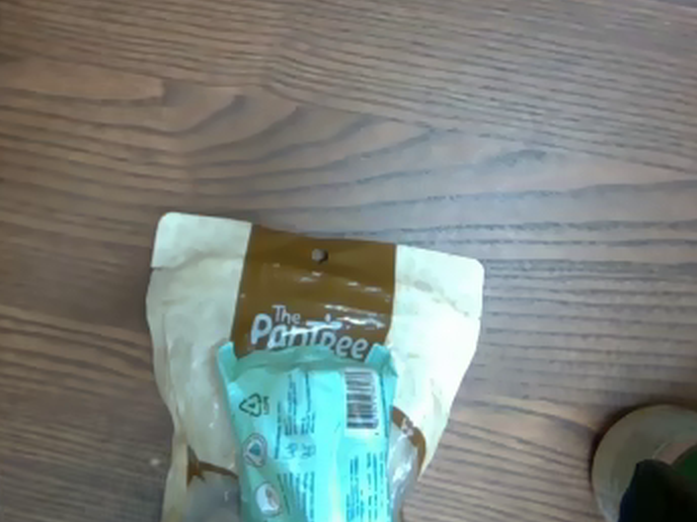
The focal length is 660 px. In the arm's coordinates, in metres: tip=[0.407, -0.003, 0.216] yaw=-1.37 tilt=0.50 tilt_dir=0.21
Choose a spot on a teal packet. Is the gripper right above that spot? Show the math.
Teal packet: at (311, 397)
Going straight down, the gripper lands at: (298, 356)
Gap right in the picture ≈ 0.005 m
Gap up in the picture ≈ -0.015 m
Picture right, in the arm's axes = (cos(yaw), sin(yaw)) = (cos(-1.37), sin(-1.37)) = (0.199, -0.980)
Picture up, in the arm's axes = (-sin(yaw), cos(yaw)) = (0.980, 0.199)
Move = gap right × picture right + gap up × picture up = 0.005 × (0.199, -0.980) + (-0.015) × (0.980, 0.199) = (-0.014, -0.008) m
Goal = tip + move = (0.407, -0.003) + (-0.014, -0.008) = (0.393, -0.011) m
Length of the move = √((-0.014)² + (-0.008)²) = 0.016 m
Lined up (within 0.02 m)? 0.016 < 0.02, so yes
